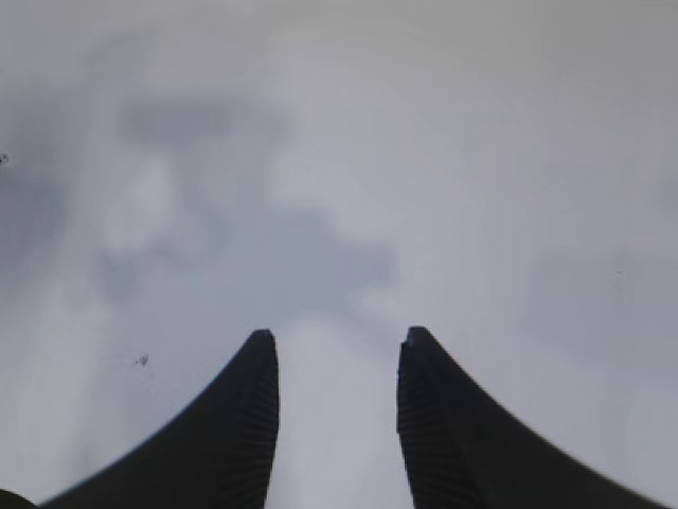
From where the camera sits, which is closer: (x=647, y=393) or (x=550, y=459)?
(x=550, y=459)

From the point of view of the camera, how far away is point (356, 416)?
0.287 meters

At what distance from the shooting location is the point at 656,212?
327 mm

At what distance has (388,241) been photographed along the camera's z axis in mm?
309

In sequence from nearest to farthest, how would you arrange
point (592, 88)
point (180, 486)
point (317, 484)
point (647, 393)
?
point (180, 486), point (317, 484), point (647, 393), point (592, 88)

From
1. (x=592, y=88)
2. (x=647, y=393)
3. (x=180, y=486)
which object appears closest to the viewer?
(x=180, y=486)

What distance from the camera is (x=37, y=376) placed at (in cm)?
27.8

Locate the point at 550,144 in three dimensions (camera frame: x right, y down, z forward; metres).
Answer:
(0.133, -0.057, 0.331)

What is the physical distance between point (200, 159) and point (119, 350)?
0.384ft

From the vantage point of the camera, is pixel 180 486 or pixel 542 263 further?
pixel 542 263

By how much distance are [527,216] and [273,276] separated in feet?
0.518

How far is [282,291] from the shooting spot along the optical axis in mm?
298

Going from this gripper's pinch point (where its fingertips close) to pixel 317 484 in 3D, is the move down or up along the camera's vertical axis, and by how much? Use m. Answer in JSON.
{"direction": "down", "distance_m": 0.107}

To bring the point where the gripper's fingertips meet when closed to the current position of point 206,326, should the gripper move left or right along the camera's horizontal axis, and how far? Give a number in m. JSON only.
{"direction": "left", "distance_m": 0.074}

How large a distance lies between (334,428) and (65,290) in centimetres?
16.7

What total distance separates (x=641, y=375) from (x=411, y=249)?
0.151 meters

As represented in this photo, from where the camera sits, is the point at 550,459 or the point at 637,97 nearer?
the point at 550,459

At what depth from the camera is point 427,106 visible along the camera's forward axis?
0.330 m

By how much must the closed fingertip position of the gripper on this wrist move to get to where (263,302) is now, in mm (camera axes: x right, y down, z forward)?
(-43, 13, 175)

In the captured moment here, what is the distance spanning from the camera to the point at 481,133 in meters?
0.329

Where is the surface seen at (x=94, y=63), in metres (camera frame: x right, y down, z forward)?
(-0.149, -0.104, 0.318)

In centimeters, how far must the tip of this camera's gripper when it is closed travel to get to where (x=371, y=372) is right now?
18.0

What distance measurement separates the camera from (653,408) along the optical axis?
0.301m

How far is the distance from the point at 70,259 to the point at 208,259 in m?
0.075

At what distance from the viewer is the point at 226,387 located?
0.296 feet

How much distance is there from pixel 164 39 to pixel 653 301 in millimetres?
338

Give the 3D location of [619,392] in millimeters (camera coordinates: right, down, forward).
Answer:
(160, 91, 301)
